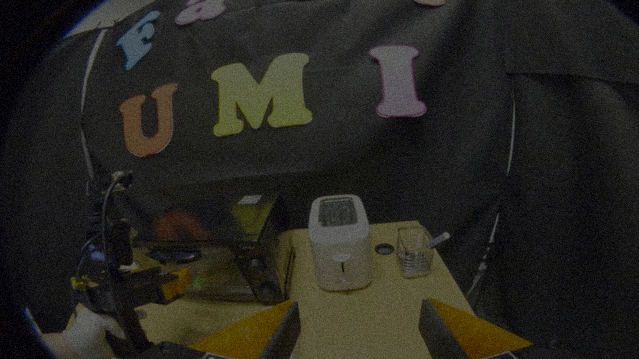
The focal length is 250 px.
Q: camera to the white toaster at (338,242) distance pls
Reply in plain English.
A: It's 455 mm away.
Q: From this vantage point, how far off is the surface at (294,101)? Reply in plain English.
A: I'd say 794 mm.
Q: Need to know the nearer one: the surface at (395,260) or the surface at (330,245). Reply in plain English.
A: That's the surface at (330,245).
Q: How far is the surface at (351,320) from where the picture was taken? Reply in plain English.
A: Approximately 397 mm.
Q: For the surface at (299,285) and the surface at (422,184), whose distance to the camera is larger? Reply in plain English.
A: That's the surface at (422,184).
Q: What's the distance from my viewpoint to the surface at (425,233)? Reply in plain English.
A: It's roughly 542 mm from the lens.
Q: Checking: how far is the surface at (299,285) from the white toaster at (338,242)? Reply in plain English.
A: I get 181 mm.
